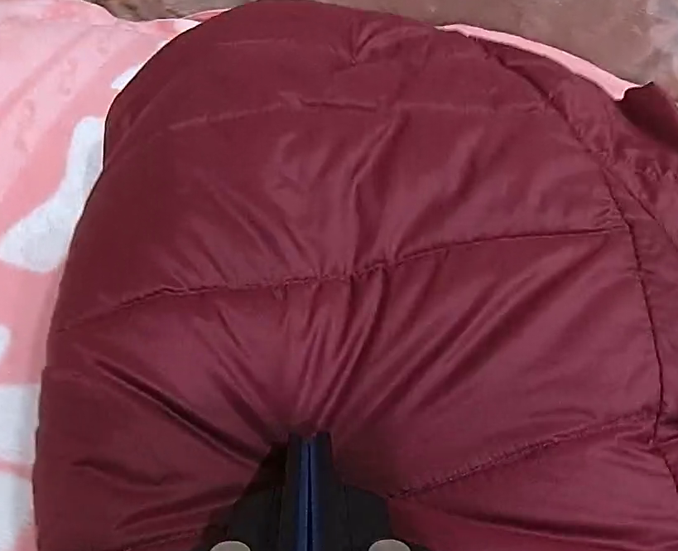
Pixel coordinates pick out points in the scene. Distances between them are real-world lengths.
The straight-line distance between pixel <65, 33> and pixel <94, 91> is 10.0 centimetres.
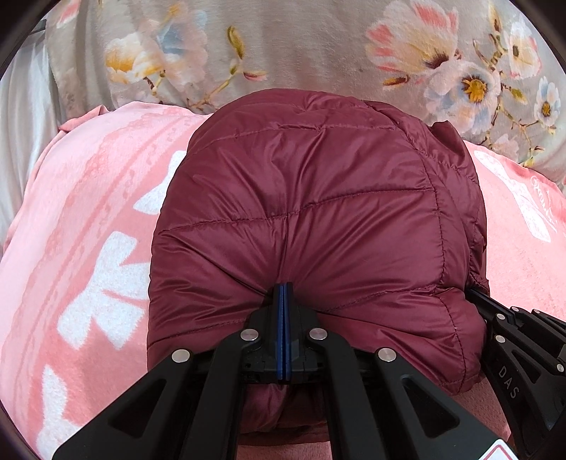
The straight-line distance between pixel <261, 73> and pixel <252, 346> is 42.4 centimetres.
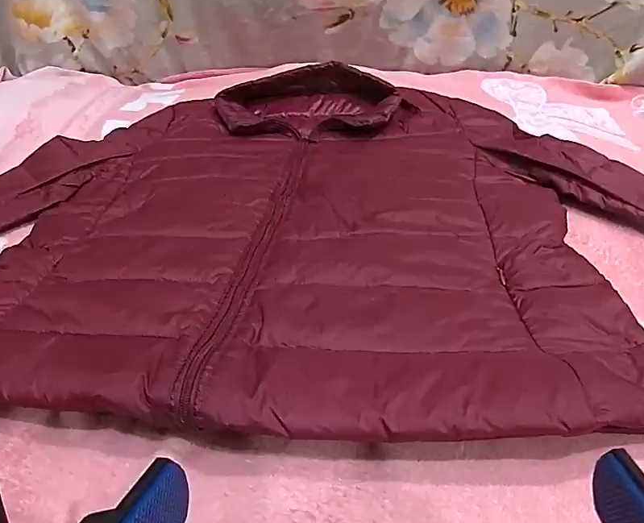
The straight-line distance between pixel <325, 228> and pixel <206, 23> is 58.2 centimetres.
